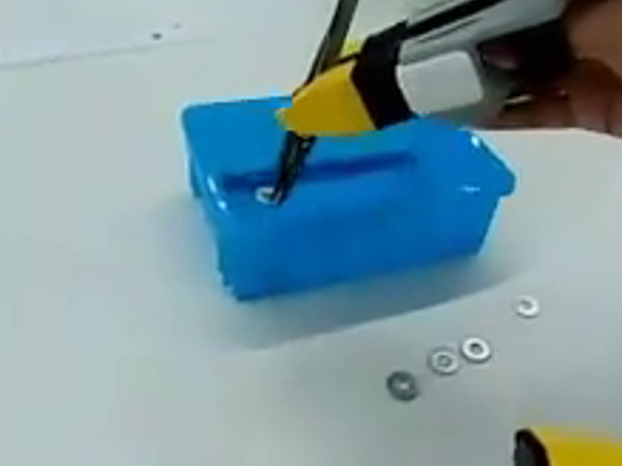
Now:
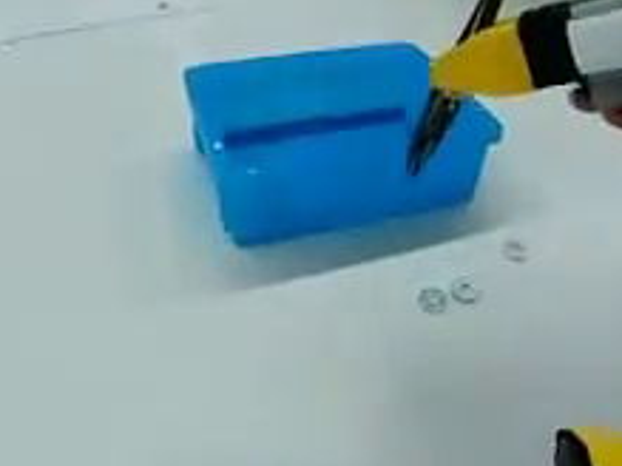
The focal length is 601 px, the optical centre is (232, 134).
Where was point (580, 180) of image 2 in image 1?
[587, 229]
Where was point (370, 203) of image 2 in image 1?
[376, 256]
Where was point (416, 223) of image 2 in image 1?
[421, 276]
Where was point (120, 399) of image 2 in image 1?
[113, 464]
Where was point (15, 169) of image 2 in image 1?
[0, 207]
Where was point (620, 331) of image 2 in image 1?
out of view
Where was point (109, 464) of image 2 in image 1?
out of view
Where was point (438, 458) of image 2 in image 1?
out of view
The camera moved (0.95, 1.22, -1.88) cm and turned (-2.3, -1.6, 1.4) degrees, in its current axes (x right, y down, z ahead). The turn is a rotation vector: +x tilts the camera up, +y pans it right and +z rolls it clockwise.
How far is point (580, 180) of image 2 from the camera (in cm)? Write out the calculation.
Match in image 1: (587, 229)
Lens distortion: too large to triangulate
Depth by eye ≈ 36.0 cm
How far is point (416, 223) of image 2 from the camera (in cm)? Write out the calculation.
Match in image 1: (421, 276)
Lens distortion: too large to triangulate
Depth by eye ≈ 33.5 cm
